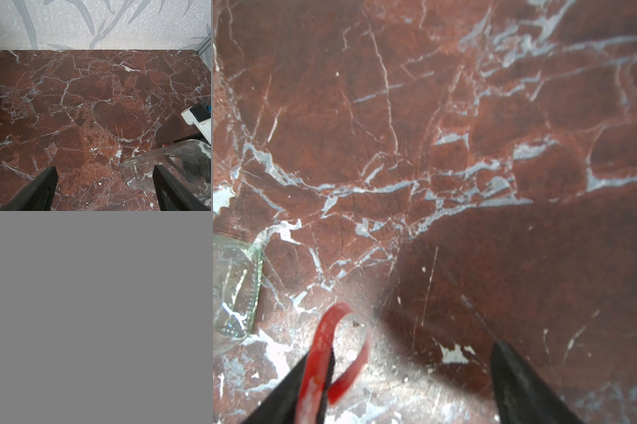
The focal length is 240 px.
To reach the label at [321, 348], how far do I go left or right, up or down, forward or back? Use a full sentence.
The TCP reaches the label at [321, 348] after a tool-frame translation of 1.3in to the left, 0.4in up and 0.3in back.
